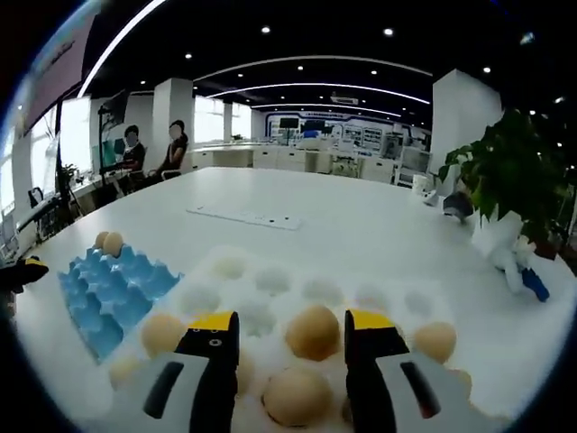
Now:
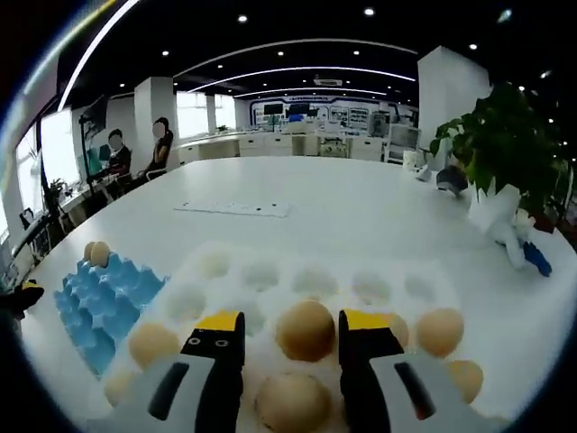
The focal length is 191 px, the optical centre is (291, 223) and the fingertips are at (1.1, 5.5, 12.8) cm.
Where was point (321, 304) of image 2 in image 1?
[328, 309]
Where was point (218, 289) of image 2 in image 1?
[232, 290]
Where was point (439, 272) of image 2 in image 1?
[439, 292]
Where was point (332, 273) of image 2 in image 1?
[338, 285]
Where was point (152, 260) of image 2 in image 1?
[167, 257]
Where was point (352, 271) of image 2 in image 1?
[356, 284]
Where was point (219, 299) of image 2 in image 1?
[233, 300]
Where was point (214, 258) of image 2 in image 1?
[228, 262]
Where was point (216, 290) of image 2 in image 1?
[230, 291]
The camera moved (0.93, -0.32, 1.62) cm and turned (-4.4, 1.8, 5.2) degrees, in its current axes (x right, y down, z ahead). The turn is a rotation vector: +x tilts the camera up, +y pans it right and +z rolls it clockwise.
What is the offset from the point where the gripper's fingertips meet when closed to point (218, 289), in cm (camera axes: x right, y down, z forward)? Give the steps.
In image 1: (232, 290)
Lens distortion: too large to triangulate
Depth by eye ≈ 16.0 cm
Right of the camera ≈ -6.8 cm
Down from the camera ≈ 6.0 cm
From the fingertips = (right, down, depth) − fingertips = (-6.8, 6.0, 16.0) − (1.1, 5.5, 12.8) = (-7.9, 0.5, 3.2) cm
Between the fingers? no
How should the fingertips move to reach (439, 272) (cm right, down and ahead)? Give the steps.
In image 1: (439, 292)
Lens distortion: too large to triangulate
Depth by eye ≈ 15.6 cm
Right of the camera ≈ 16.1 cm
Down from the camera ≈ 5.3 cm
From the fingertips = (right, down, depth) − fingertips = (16.1, 5.3, 15.6) − (1.1, 5.5, 12.8) = (15.0, -0.2, 2.8) cm
Between the fingers? no
